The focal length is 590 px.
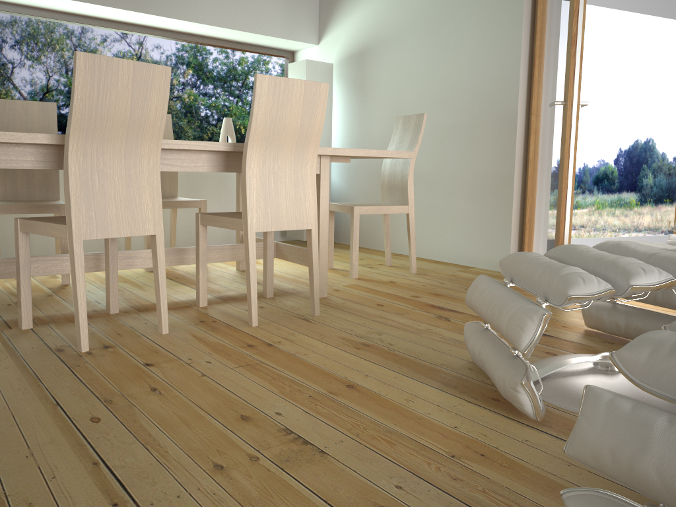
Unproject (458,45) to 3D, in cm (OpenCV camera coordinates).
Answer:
(84, -133, 408)

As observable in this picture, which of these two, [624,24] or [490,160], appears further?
[624,24]

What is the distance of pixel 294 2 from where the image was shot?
516 cm

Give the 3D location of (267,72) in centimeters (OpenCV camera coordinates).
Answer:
(-67, -155, 555)

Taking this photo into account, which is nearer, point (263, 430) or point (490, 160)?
point (263, 430)

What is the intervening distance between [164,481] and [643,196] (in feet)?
78.2

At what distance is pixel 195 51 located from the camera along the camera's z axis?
509 cm

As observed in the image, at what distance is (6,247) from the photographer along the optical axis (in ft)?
13.0

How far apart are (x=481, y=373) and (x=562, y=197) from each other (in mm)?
1370

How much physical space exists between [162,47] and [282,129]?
3.02 m

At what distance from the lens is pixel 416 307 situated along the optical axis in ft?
9.25

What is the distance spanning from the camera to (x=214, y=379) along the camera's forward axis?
180cm

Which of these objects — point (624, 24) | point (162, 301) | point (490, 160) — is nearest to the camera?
point (162, 301)

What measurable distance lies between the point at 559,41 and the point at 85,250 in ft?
11.3

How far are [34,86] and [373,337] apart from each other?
350cm

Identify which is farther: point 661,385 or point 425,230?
point 425,230

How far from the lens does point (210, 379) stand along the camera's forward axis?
70.9 inches

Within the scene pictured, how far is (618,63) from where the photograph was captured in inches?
812

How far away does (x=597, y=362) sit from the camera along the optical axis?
5.81ft

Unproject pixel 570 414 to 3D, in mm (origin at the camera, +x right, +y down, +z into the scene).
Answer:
(630, 486, 1590)

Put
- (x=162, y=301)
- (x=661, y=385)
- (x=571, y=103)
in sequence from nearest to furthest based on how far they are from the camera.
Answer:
1. (x=661, y=385)
2. (x=162, y=301)
3. (x=571, y=103)

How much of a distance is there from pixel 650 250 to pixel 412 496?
1.07 m

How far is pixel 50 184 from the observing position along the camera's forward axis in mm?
3439
